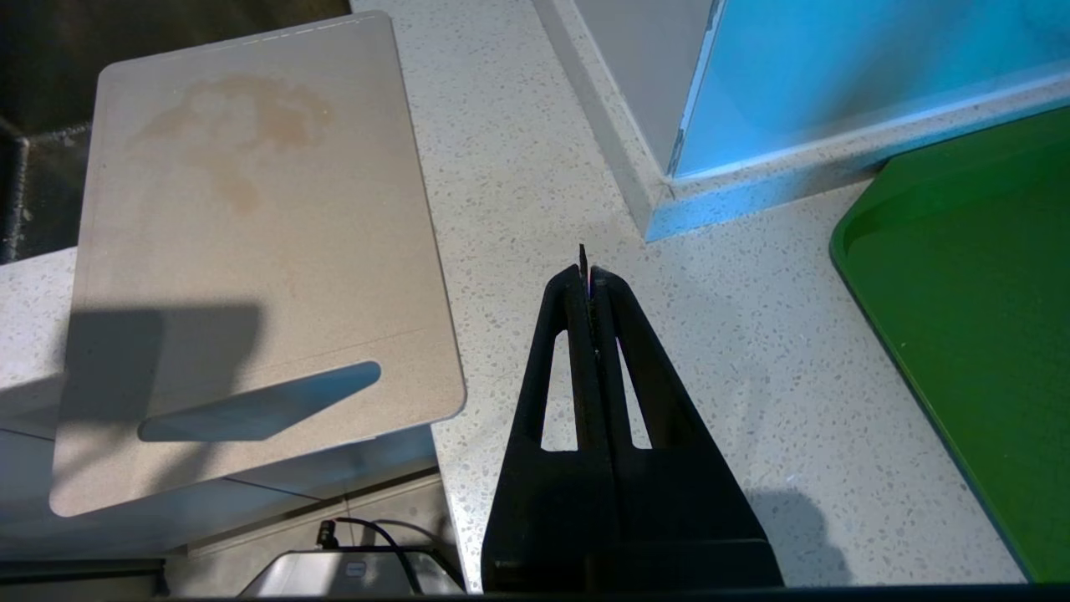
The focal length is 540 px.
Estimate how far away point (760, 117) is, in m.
0.313
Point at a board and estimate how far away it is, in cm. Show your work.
Position in the image: (252, 252)
Endpoints: (73, 293), (430, 220)
Span in the image = sqrt((430 - 73)^2 + (293 - 220)^2) = 364 px
True span: about 25.8 cm
Depth = focal length * true span / span in the image = 540 * 25.8 / 364 = 38.3 cm
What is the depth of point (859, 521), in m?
0.302
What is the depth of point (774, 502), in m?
0.307
